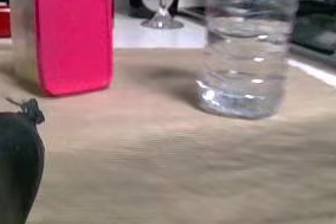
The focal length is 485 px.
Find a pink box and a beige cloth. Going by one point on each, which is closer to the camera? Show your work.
Pink box: pixel (68, 33), depth: about 35.1 cm
Beige cloth: pixel (133, 197), depth: about 29.6 cm
Compare the depths: 29.6 < 35.1
Closer to the camera: beige cloth
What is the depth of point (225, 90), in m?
0.33
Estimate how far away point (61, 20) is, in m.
0.35
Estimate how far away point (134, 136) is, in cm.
29.6
